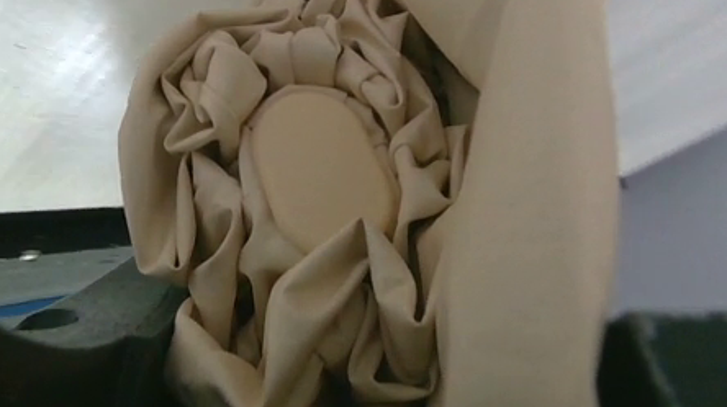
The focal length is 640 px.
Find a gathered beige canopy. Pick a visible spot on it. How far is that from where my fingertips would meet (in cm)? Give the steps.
Where the fingertips would meet: pixel (308, 190), depth ≈ 14.9 cm
Gathered beige canopy: pixel (367, 154), depth ≈ 8.3 cm
Forward = object depth - fingertip depth = 8.3 - 14.9 = -6.6 cm
Right of the fingertips ≈ 0.8 cm
Down from the fingertips ≈ -1.2 cm
Distance = sqrt(forward^2 + right^2 + down^2) = sqrt((-6.6)^2 + 0.8^2 + (-1.2)^2) = 6.8 cm
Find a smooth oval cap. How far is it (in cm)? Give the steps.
Pixel: (323, 177)
Opposite edges: (295, 90), (341, 227)
Size in pixels = sqrt((341 - 295)^2 + (227 - 90)^2) = 145 px
Physical size ≈ 1.9 cm
Depth = focal length * physical size / size in pixels = 640 * 1.9 / 145 = 8.4 cm
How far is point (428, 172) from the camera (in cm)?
8.1
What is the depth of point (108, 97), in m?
0.164
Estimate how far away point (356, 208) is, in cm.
8.0
